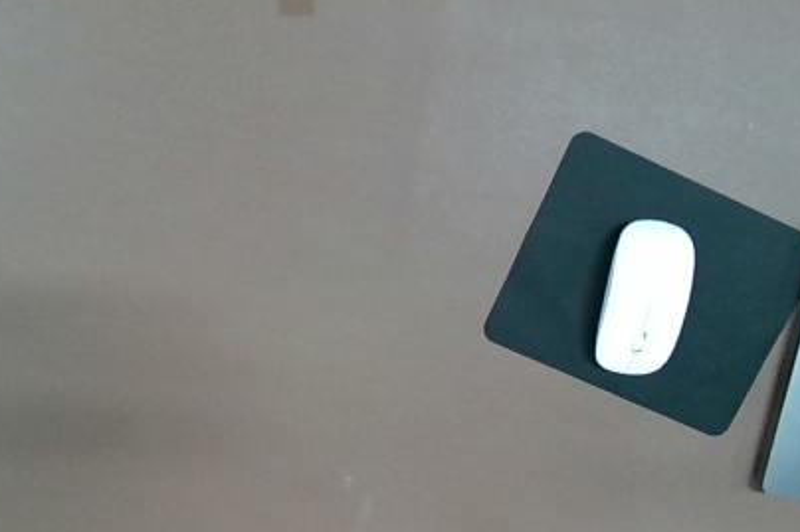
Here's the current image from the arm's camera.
Operator: The mouse at (656,258), length end to end? Report lengths in millimeters. Roughly is fine.
Robot: Approximately 112 mm.
Operator: Would you mind estimating how wide the mouse at (656,258) is? Report lengths in millimeters. Roughly is fine.
Robot: I'd put it at 58 mm.
Operator: What's the camera depth reading for the mouse at (656,258)? Report lengths in millimeters. Roughly is fine.
Robot: I'd say 532 mm.
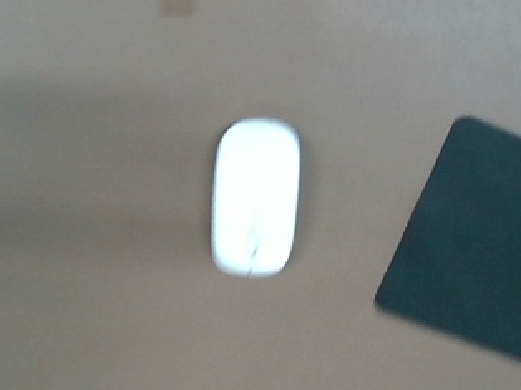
Operator: What's the camera depth reading for the mouse at (259,153)? Report lengths in millimeters. Roughly is fine.
Robot: I'd say 457 mm.
